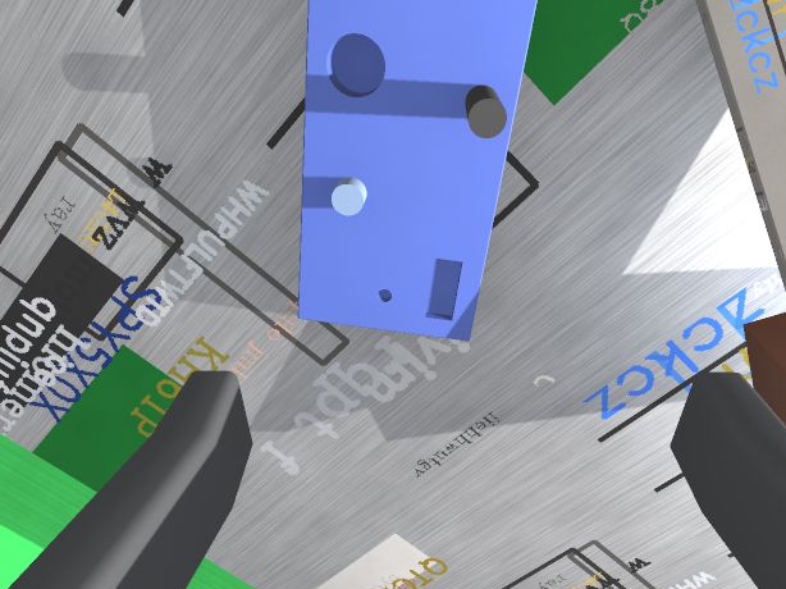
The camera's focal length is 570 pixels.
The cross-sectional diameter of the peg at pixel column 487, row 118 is 1.2cm.
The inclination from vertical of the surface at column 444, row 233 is 90°.
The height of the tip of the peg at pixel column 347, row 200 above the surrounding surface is 1.0cm.
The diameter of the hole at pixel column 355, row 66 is 2.1cm.
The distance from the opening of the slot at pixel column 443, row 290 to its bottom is 0.5cm.
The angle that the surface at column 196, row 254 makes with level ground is 0°.
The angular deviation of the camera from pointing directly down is 27°.
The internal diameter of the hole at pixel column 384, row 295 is 0.6cm.
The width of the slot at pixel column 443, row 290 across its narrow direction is 1.2cm.
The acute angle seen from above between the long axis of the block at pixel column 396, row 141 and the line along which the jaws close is 83°.
